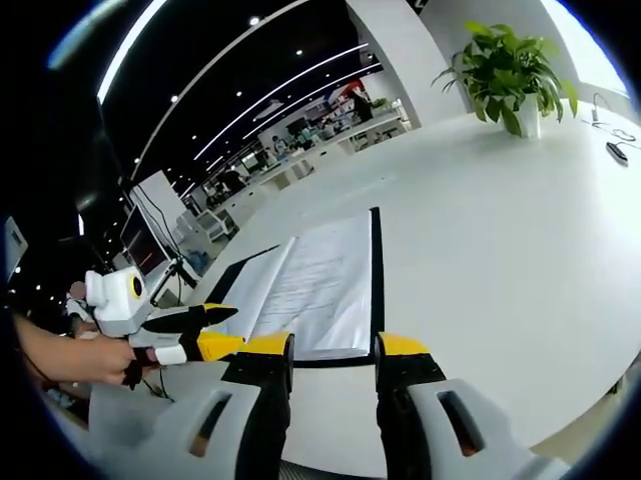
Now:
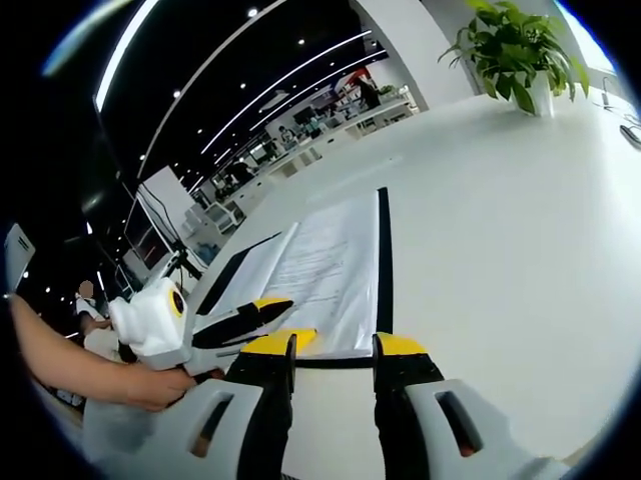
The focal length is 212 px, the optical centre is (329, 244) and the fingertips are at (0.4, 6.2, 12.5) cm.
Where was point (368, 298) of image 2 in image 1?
[362, 307]
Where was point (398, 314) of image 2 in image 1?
[388, 320]
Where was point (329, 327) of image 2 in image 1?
[326, 331]
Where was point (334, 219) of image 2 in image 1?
[330, 235]
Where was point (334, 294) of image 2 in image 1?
[330, 302]
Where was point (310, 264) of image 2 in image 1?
[309, 275]
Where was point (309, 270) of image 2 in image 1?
[308, 281]
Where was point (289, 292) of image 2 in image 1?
[289, 300]
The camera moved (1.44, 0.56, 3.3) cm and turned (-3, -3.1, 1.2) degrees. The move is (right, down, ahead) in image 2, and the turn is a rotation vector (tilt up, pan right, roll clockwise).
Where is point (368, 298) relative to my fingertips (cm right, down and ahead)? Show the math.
In image 1: (362, 307)
Lens distortion: small
Without the rotation = (362, 307) rotated by (3, 3.1, -1.2) degrees = (375, 295)
Parallax in x = 375 - 368 = 7 px, too small to triangulate
Depth ≈ 19.4 cm
Right of the camera ≈ 3.7 cm
Down from the camera ≈ 5.1 cm
Offset = (right, down, depth) - fingertips = (3.7, 5.1, 19.4) - (0.4, 6.2, 12.5) = (3.3, -1.1, 6.9) cm
Is that point where the fingertips would close? no
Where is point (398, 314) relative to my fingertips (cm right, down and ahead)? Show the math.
In image 1: (388, 320)
Lens distortion: small
Without the rotation = (388, 320) rotated by (3, 3.1, -1.2) degrees = (401, 307)
Parallax in y = 307 - 314 = -7 px, too small to triangulate
Depth ≈ 17.5 cm
Right of the camera ≈ 6.1 cm
Down from the camera ≈ 6.3 cm
Offset = (right, down, depth) - fingertips = (6.1, 6.3, 17.5) - (0.4, 6.2, 12.5) = (5.7, 0.1, 5.0) cm
Is that point where the fingertips would close? no
